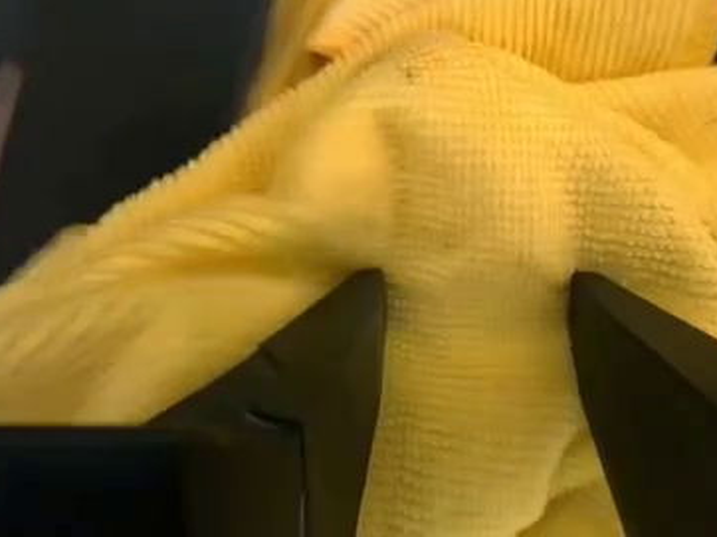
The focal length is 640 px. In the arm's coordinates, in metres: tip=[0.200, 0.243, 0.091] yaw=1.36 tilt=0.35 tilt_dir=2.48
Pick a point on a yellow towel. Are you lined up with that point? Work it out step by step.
Yellow towel: pixel (519, 141)
Where the gripper would land: (485, 293)
Gap right in the picture ≈ 0.004 m
Gap up in the picture ≈ 0.026 m
Picture right, in the arm's axes = (cos(yaw), sin(yaw)) = (cos(1.36), sin(1.36)) = (0.209, 0.978)
Picture up, in the arm's axes = (-sin(yaw), cos(yaw)) = (-0.978, 0.209)
Move = gap right · picture right + gap up · picture up = 0.004 · (0.209, 0.978) + 0.026 · (-0.978, 0.209) = (-0.025, 0.009) m
Goal = tip + move = (0.200, 0.243) + (-0.025, 0.009) = (0.175, 0.252) m
Length of the move = √((-0.025)² + 0.009²) = 0.027 m
Lined up (within 0.02 m)? 0.027 ≥ 0.02, so no
